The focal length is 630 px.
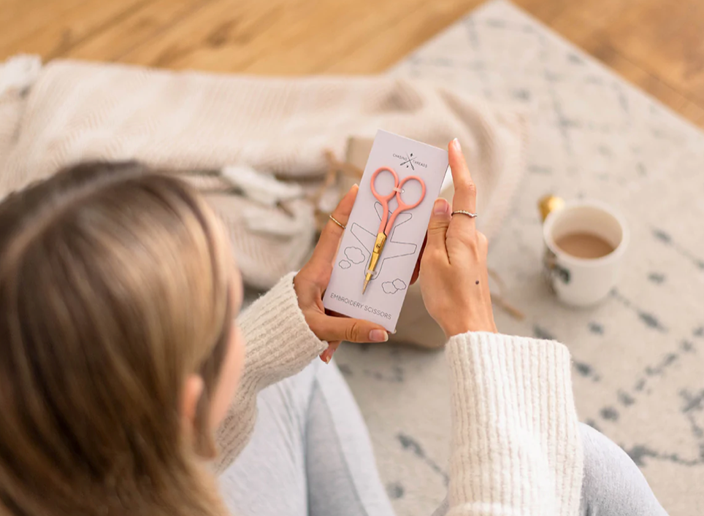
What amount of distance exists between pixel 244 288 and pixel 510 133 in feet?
1.83

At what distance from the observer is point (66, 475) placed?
417mm

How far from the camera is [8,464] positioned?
41 centimetres

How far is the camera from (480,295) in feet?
2.05

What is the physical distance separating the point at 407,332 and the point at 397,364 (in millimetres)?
85

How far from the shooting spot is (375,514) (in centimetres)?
72

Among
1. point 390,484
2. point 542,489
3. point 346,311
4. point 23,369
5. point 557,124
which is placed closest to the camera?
point 23,369

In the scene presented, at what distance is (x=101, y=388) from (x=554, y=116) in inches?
44.3

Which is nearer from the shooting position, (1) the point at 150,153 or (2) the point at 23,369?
(2) the point at 23,369

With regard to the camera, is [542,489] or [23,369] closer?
[23,369]

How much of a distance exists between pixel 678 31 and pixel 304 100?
84cm

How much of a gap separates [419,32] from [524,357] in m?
1.08

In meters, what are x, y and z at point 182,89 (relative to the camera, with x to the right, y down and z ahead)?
(-0.33, -0.33, 1.24)

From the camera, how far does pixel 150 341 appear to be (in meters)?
0.41

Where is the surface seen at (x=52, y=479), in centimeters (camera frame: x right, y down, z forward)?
(-20, 15, 41)

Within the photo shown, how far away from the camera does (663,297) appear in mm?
1070

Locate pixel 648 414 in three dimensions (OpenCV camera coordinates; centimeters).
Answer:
(46, 24, 97)

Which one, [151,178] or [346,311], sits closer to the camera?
[151,178]

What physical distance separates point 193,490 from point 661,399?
79 centimetres

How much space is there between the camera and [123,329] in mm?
396

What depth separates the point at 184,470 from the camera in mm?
468

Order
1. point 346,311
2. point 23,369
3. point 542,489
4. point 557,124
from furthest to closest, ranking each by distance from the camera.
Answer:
point 557,124
point 346,311
point 542,489
point 23,369

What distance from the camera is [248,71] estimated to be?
146 centimetres
